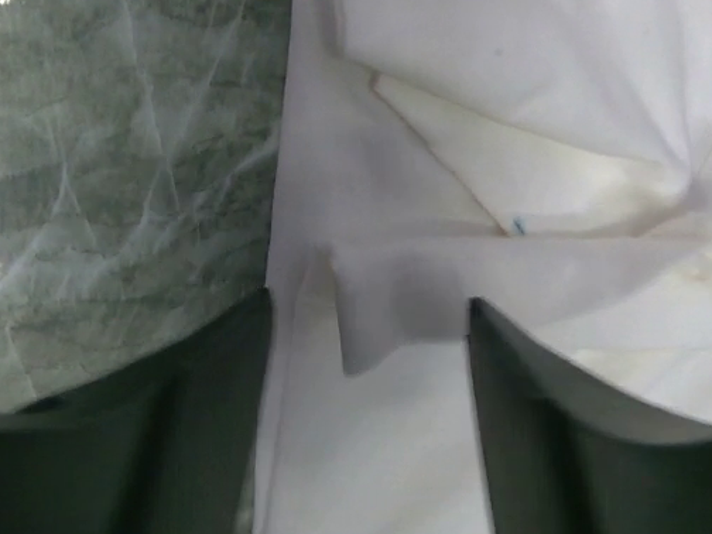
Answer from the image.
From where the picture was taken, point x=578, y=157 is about 18.5 cm away.
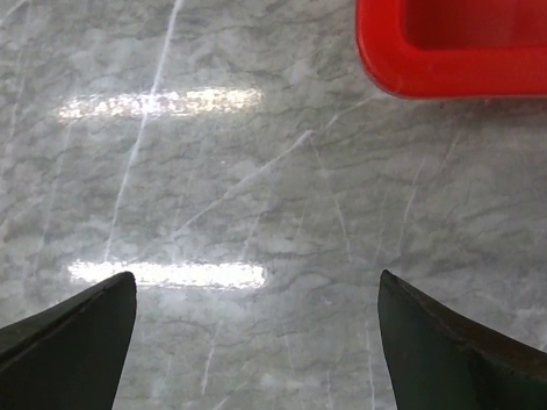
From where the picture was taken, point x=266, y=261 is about 23.9 cm away.
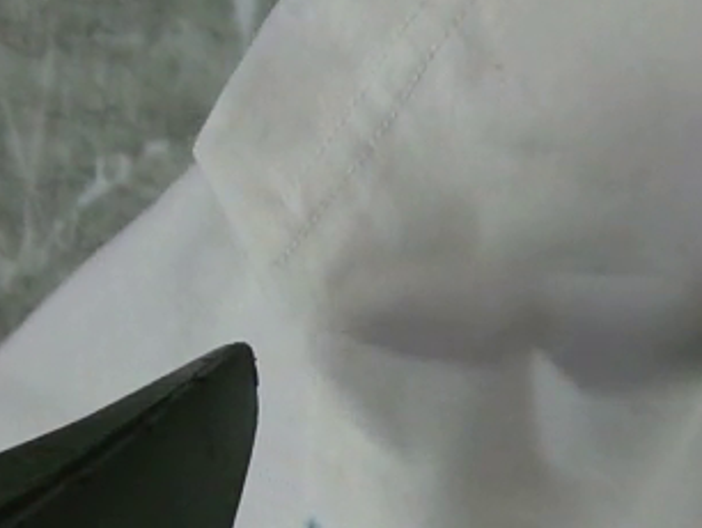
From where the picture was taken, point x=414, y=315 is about 17.3 cm away.
